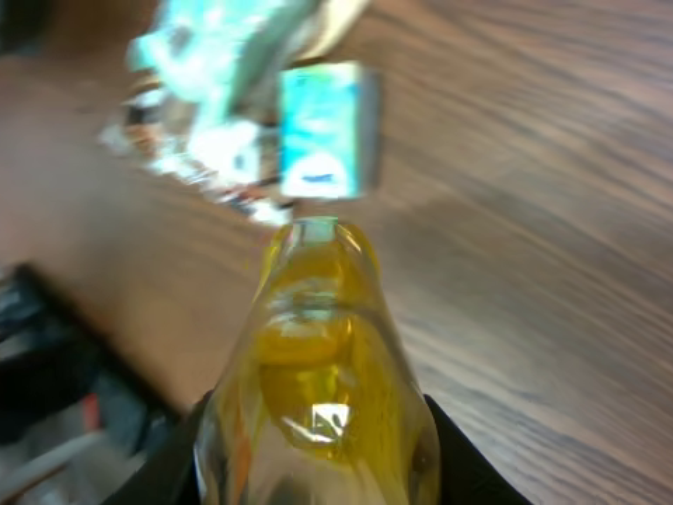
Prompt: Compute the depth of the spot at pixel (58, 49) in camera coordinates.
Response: 41.7 cm

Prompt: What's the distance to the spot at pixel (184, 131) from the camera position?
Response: 30.0 cm

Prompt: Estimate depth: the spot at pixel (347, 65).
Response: 24.7 cm

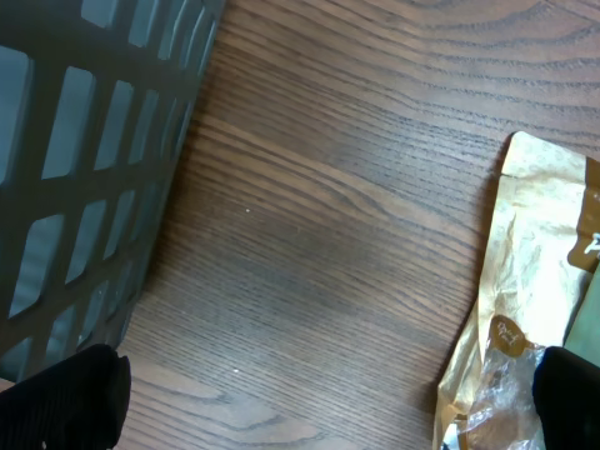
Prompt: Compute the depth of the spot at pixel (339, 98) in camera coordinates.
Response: 22.8 cm

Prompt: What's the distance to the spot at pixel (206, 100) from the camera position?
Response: 23.5 cm

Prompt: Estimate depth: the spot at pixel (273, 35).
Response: 22.5 cm

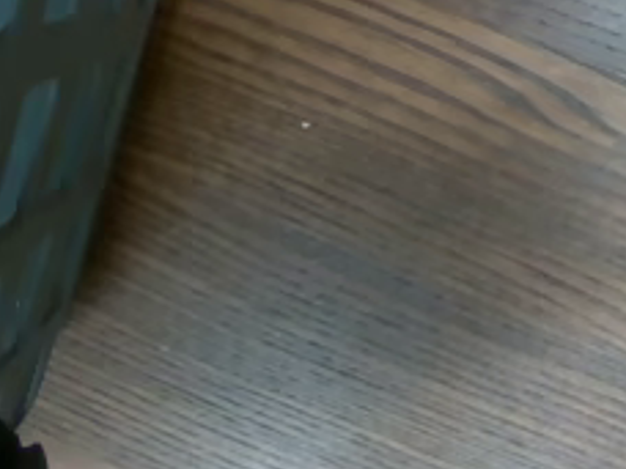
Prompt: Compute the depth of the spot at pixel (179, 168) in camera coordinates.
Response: 25.6 cm

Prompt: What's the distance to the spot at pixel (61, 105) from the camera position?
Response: 19.4 cm

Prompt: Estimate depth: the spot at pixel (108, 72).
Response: 22.1 cm

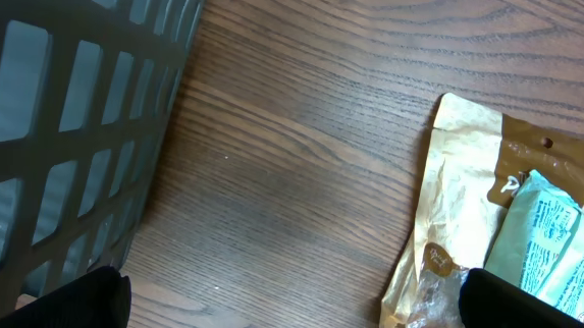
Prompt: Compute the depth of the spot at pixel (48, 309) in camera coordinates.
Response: 6.6 cm

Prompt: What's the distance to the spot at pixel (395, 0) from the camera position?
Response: 22.2 cm

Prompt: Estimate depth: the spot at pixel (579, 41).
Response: 22.3 cm

